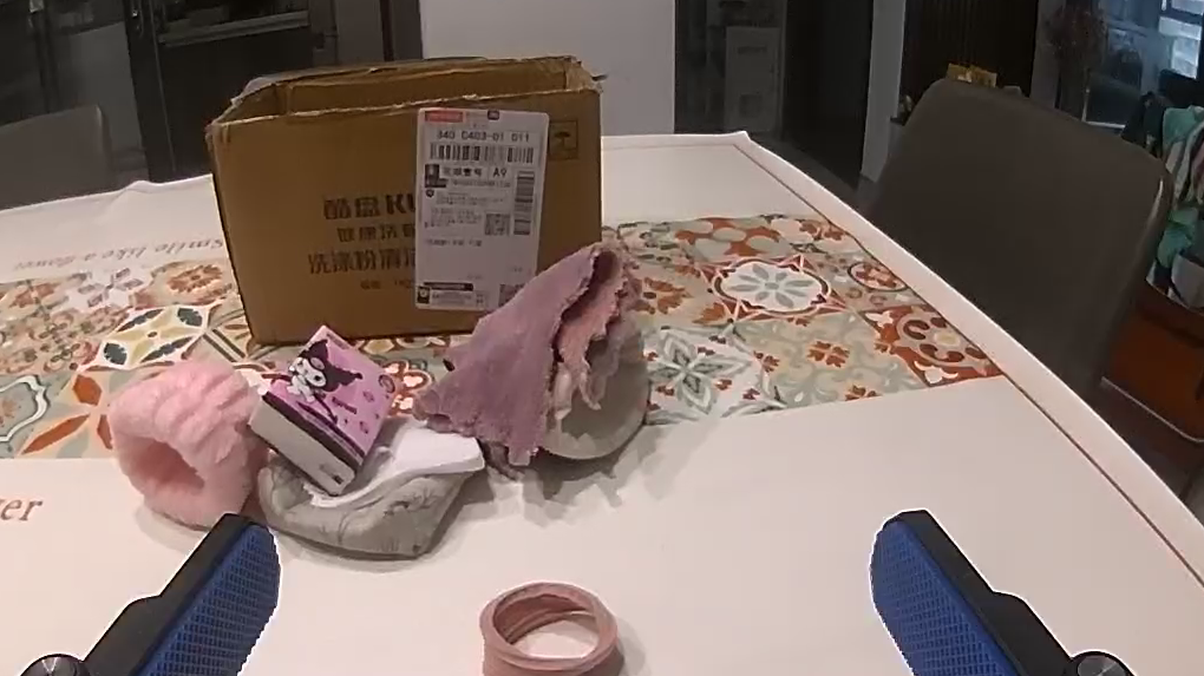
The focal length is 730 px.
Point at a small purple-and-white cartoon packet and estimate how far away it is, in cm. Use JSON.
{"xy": [322, 411], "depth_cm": 30.2}
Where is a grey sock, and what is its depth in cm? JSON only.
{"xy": [364, 517], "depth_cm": 28.3}
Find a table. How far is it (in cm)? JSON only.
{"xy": [857, 473], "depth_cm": 32.7}
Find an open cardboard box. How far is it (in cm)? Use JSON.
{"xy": [409, 225], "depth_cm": 41.9}
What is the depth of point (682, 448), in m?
0.353
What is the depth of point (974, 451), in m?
0.334
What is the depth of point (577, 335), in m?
0.320
